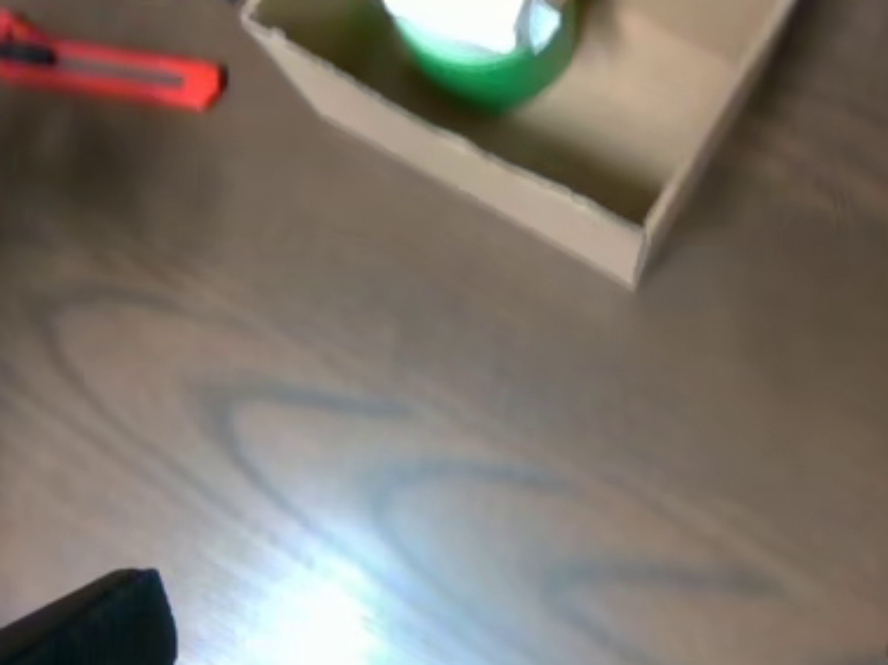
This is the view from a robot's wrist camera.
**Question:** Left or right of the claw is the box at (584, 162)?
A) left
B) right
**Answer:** B

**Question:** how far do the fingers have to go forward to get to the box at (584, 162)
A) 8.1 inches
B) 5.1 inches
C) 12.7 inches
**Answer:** C

